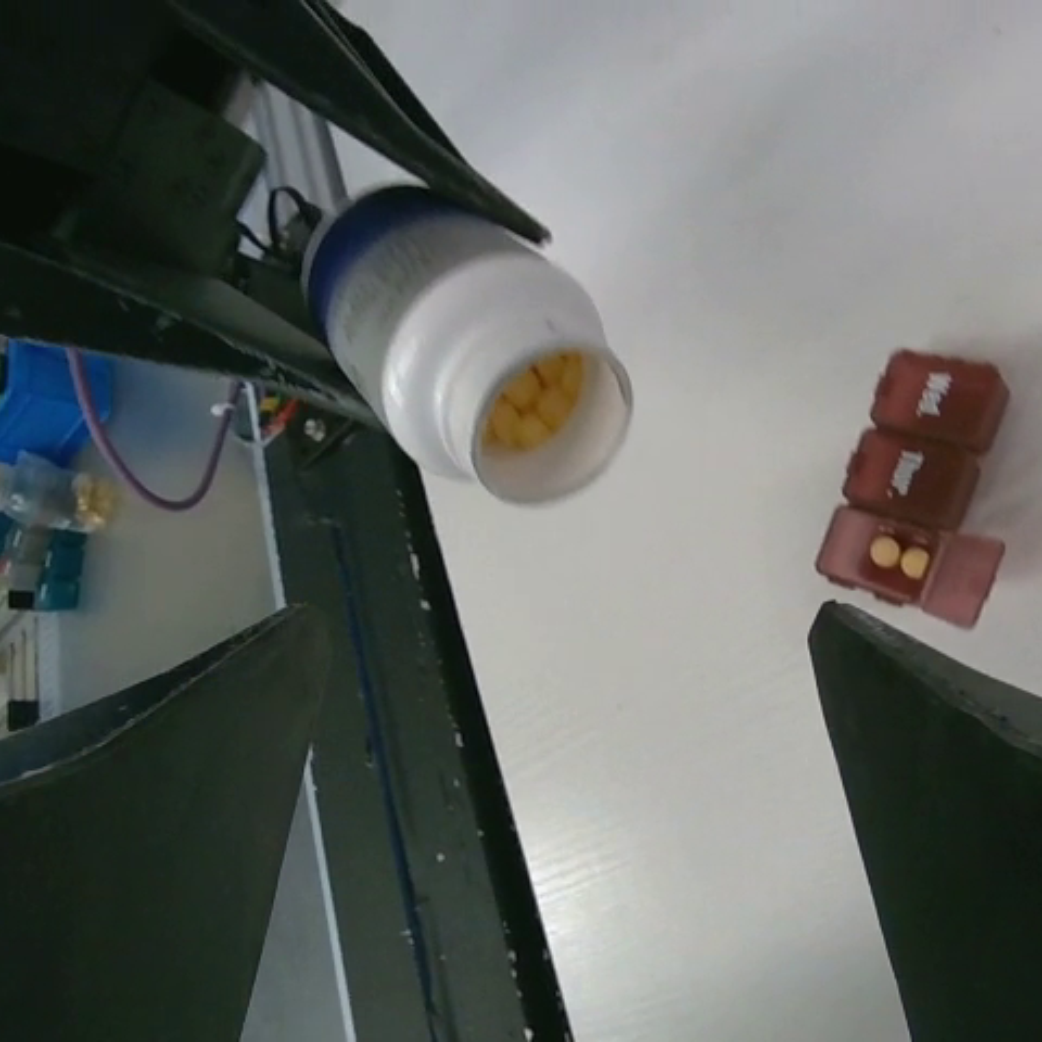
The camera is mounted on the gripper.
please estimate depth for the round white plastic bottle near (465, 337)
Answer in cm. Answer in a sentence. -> The round white plastic bottle near (465, 337) is at a depth of 15.9 cm.
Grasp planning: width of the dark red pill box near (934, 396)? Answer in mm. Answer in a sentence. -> The dark red pill box near (934, 396) is roughly 28 mm across.
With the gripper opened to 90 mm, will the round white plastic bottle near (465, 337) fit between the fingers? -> Yes
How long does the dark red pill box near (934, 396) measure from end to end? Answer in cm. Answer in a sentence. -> At full length, the dark red pill box near (934, 396) measures close to 4.2 cm.
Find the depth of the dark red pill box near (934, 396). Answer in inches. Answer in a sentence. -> The distance between the lens and the dark red pill box near (934, 396) is 11.3 in.
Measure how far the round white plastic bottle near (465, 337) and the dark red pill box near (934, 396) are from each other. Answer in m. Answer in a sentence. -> In the real scene, the round white plastic bottle near (465, 337) and the dark red pill box near (934, 396) are separated by 0.193 m, point to point.
